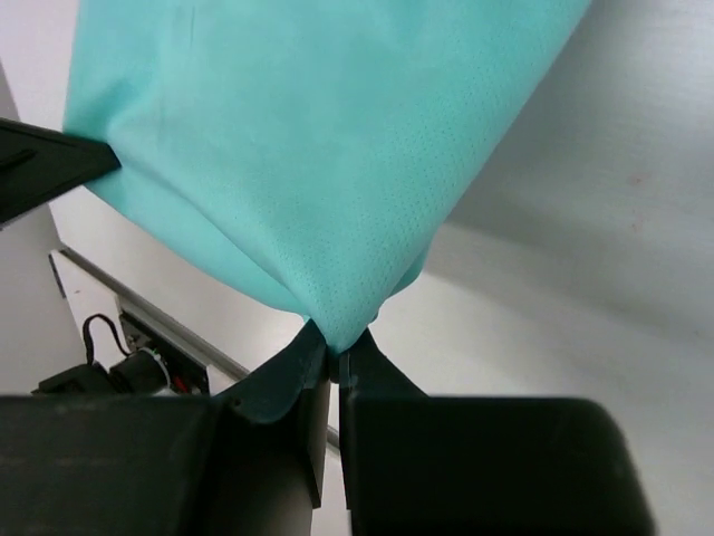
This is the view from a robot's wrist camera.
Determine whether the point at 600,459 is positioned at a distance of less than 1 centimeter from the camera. No
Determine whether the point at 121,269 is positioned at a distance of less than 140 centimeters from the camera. Yes
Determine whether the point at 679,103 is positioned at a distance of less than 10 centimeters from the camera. No
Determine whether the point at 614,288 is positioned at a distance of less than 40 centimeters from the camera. Yes
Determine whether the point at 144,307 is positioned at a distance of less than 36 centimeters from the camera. No
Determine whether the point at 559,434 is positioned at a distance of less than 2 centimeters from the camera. No
